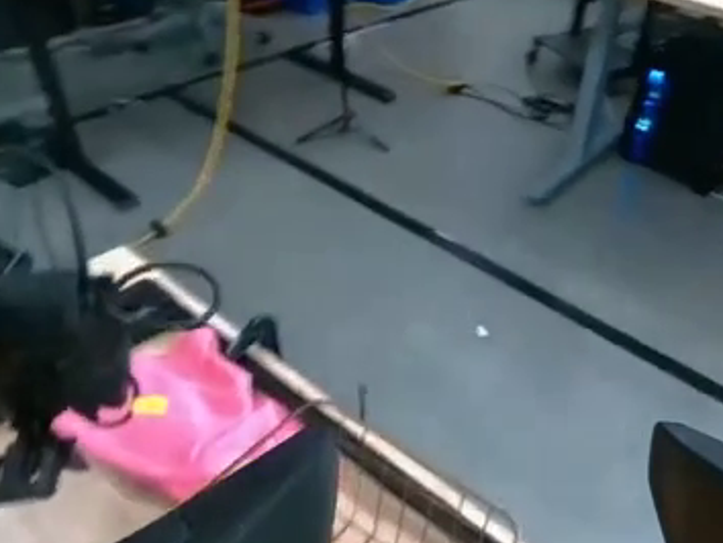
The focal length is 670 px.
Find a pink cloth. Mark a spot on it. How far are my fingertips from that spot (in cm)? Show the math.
Where the fingertips would meet: pixel (508, 450), depth ≈ 10.9 cm
Pink cloth: pixel (176, 448), depth ≈ 66.2 cm
Forward = object depth - fingertip depth = 66.2 - 10.9 = 55.3 cm
Right of the fingertips ≈ -27.7 cm
Down from the fingertips ≈ 9.2 cm
Distance = sqrt(forward^2 + right^2 + down^2) = sqrt(55.3^2 + (-27.7)^2 + 9.2^2) = 62.5 cm
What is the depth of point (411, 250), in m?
2.425
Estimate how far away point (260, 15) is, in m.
4.157
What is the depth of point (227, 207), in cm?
255.8
